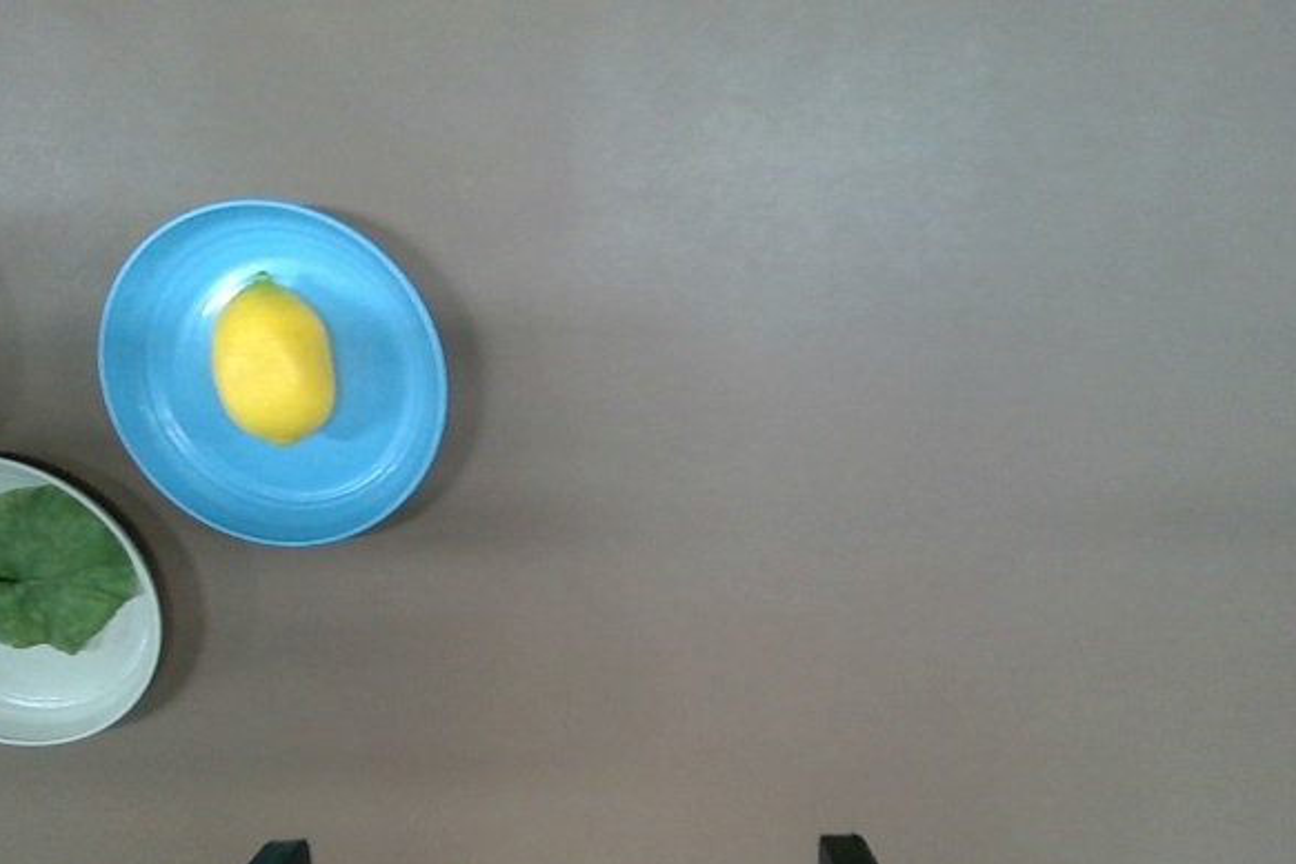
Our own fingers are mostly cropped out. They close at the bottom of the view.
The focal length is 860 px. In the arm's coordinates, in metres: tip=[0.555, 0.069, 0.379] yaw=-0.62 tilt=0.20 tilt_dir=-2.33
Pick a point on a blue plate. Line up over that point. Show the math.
Blue plate: pixel (316, 489)
Going straight down, the gripper lands at: (616, 440)
Offset right in the picture ≈ -0.183 m
Offset up in the picture ≈ -0.025 m
Picture right, in the arm's axes = (cos(yaw), sin(yaw)) = (cos(-0.62), sin(-0.62)) = (0.814, -0.581)
Picture up, in the arm's axes = (-sin(yaw), cos(yaw)) = (0.581, 0.814)
Move = offset right × picture right + offset up × picture up = -0.183 × (0.814, -0.581) + (-0.025) × (0.581, 0.814) = (-0.163, 0.086) m
New position = tip + move = (0.555, 0.069) + (-0.163, 0.086) = (0.392, 0.155) m
Length of the move = √((-0.163)² + 0.086²) = 0.184 m
Lined up already (within 0.02 m)? 0.184 ≥ 0.02, so no
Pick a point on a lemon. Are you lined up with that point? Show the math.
Lemon: pixel (272, 360)
Going straight down, the gripper lands at: (616, 440)
Offset right in the picture ≈ -0.178 m
Offset up in the picture ≈ 0.058 m
Picture right, in the arm's axes = (cos(yaw), sin(yaw)) = (cos(-0.62), sin(-0.62)) = (0.814, -0.581)
Picture up, in the arm's axes = (-sin(yaw), cos(yaw)) = (0.581, 0.814)
Move = offset right × picture right + offset up × picture up = -0.178 × (0.814, -0.581) + 0.058 × (0.581, 0.814) = (-0.111, 0.151) m
New position = tip + move = (0.555, 0.069) + (-0.111, 0.151) = (0.444, 0.220) m
Length of the move = √((-0.111)² + 0.151²) = 0.187 m
Lined up (within 0.02 m)? 0.187 ≥ 0.02, so no
